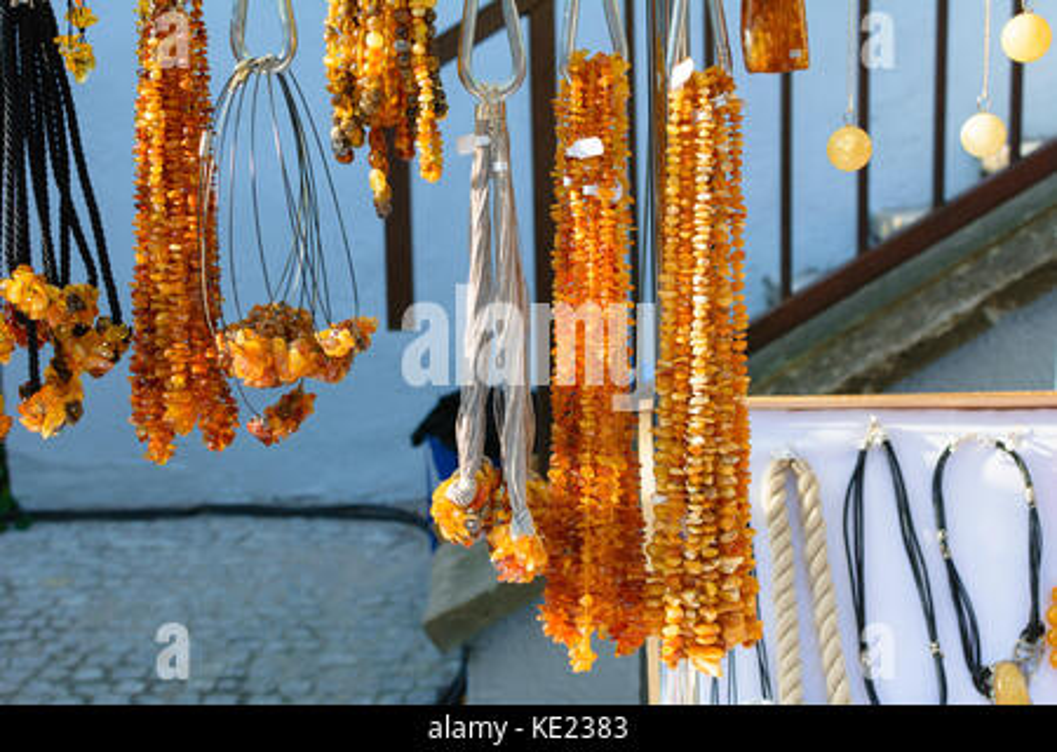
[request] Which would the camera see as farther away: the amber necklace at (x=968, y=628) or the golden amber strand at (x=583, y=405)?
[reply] the amber necklace
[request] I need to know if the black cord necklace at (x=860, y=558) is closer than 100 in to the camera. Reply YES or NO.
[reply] YES
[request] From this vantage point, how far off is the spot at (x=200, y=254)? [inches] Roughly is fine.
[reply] around 36 in
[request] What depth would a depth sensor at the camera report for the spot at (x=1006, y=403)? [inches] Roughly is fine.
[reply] around 41 in
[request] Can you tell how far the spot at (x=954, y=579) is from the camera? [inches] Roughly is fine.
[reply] around 41 in
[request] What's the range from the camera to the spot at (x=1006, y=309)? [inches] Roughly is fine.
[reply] around 55 in
